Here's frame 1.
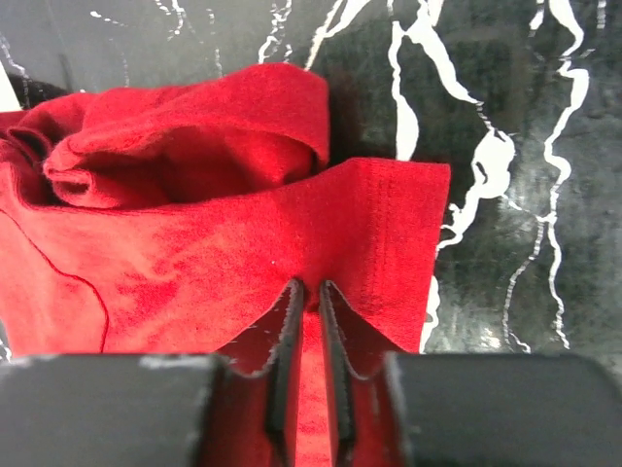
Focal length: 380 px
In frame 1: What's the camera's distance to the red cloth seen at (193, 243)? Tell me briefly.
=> Roughly 13.0 centimeters.
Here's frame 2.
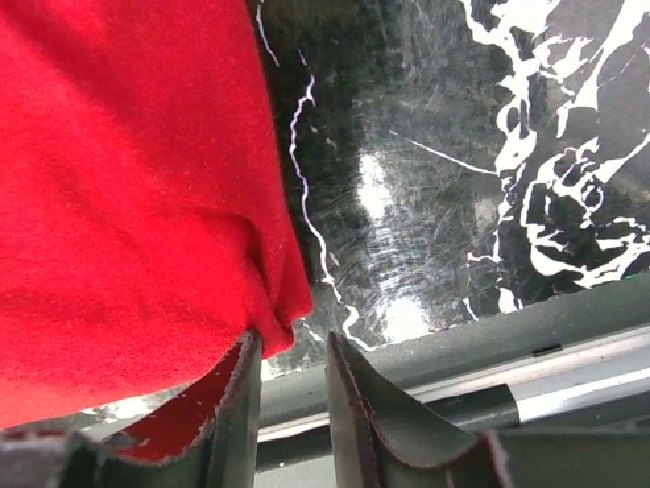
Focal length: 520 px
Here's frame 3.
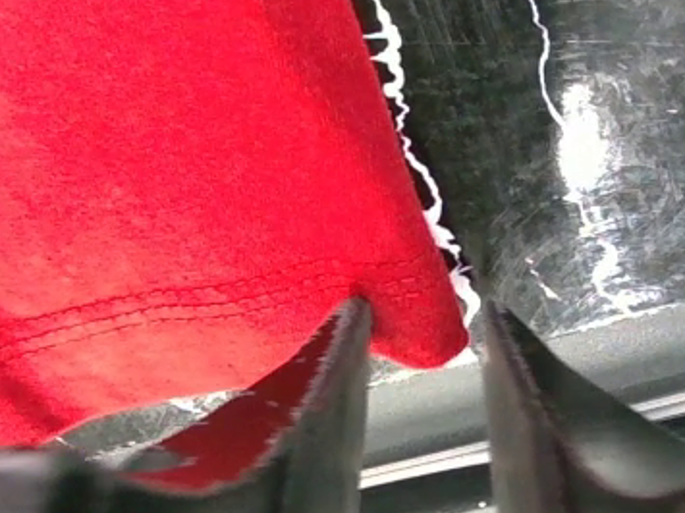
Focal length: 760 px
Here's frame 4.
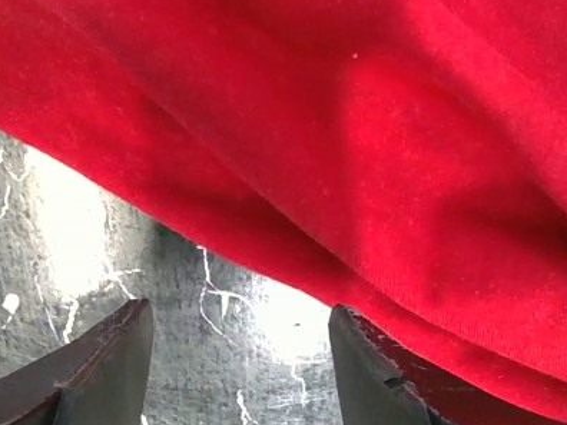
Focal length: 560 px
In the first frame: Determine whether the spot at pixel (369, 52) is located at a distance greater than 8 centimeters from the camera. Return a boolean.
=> True
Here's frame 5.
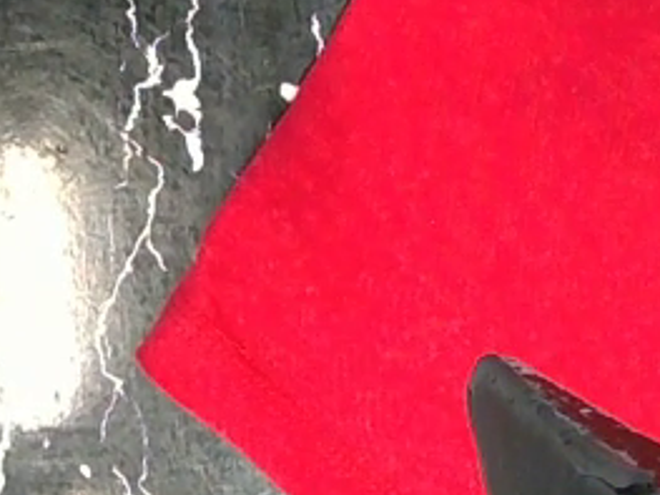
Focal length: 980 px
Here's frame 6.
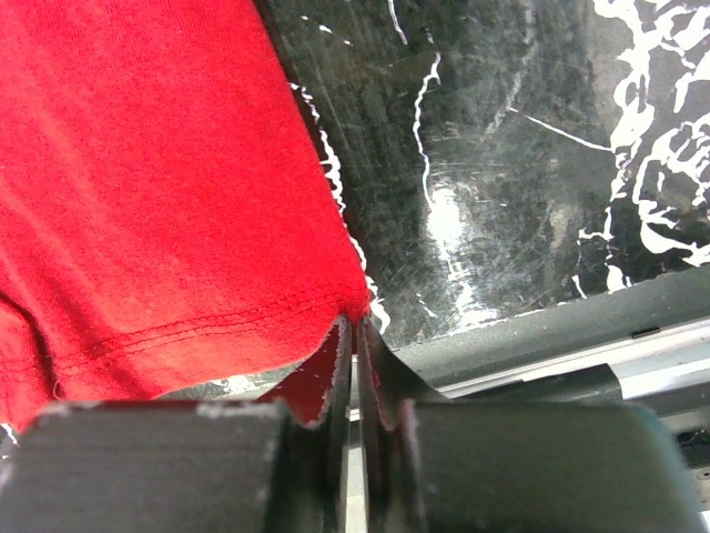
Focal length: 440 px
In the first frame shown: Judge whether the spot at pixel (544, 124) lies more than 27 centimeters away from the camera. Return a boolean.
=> False
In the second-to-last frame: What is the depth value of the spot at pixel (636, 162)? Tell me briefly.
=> Somewhere near 28.9 centimeters.
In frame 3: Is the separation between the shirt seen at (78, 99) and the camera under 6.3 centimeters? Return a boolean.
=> False
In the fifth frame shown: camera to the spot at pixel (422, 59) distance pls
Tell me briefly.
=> Estimated at 28.4 centimeters.
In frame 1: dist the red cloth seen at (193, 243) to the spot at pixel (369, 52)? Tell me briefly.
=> Just about 8.4 centimeters.
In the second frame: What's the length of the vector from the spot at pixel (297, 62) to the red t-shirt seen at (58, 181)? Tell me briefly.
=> 6.5 centimeters
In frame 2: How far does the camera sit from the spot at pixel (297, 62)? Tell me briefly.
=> I'd say 12.5 centimeters.
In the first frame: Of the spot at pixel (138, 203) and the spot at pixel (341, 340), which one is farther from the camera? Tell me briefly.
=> That would be the spot at pixel (138, 203).
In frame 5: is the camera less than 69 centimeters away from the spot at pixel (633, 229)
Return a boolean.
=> True
